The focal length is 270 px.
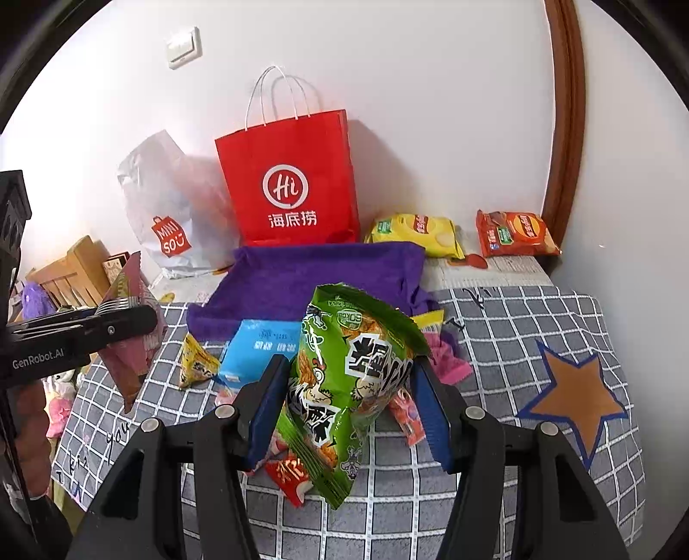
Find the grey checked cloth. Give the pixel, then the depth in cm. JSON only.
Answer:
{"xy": [495, 340], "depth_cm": 32.0}

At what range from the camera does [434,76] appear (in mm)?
353

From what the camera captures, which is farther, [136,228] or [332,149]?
[136,228]

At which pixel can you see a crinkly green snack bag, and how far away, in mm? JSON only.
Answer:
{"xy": [345, 379], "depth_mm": 84}

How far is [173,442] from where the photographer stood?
5.6 cm

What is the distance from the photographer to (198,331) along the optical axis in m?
0.360

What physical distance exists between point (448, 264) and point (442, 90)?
0.345 meters

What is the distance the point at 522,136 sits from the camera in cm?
39.9

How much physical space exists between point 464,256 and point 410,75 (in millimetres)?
371

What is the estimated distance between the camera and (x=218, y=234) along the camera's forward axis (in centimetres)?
48.6

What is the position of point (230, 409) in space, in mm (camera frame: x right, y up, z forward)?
(-37, -36, 71)

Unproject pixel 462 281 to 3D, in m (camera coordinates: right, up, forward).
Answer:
(0.191, 0.020, 0.426)

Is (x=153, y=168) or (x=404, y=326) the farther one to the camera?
(x=153, y=168)

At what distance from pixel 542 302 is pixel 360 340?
419mm

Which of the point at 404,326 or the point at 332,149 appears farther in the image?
the point at 332,149

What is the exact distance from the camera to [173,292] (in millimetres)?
486

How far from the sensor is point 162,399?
0.286 metres

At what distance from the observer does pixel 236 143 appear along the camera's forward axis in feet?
1.213

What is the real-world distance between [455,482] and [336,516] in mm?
117
